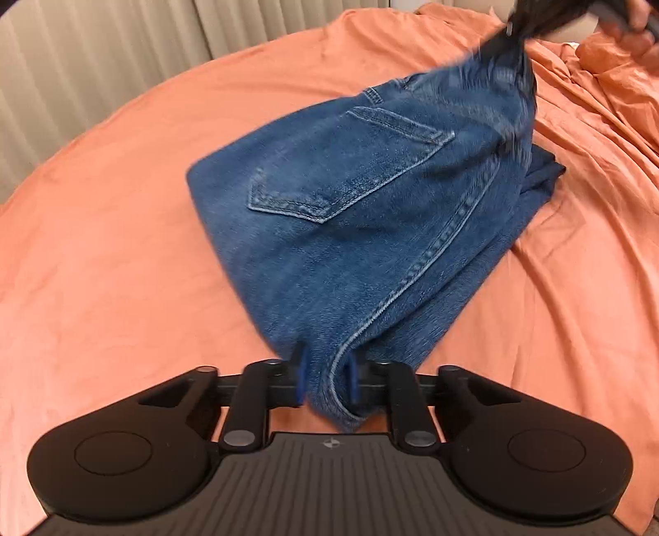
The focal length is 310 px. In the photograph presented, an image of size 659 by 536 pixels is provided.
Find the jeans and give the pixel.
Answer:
(371, 215)

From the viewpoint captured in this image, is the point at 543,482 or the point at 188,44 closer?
the point at 543,482

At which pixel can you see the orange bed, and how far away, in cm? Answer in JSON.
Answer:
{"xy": [124, 248], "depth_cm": 27.2}

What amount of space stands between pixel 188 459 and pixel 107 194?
18.12 inches

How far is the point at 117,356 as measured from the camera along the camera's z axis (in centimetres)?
19.8

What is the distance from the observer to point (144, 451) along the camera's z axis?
0.049 meters

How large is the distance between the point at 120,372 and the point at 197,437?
192mm

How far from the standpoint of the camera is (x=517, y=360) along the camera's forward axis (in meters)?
0.181

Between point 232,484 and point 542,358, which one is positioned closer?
point 232,484

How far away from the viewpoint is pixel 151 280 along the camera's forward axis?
239 mm

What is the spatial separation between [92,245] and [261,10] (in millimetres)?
1420

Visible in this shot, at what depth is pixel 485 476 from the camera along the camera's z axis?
4.4cm

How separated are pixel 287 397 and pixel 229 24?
5.184 feet

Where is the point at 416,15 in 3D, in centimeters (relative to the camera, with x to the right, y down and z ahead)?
(24.6, -72.7, 61.9)

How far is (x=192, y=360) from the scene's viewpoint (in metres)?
0.196

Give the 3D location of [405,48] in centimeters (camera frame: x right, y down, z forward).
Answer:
(16.0, -47.1, 51.1)

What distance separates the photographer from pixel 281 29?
113.9 centimetres

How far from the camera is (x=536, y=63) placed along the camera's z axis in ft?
1.384

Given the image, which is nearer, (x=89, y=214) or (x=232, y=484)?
(x=232, y=484)
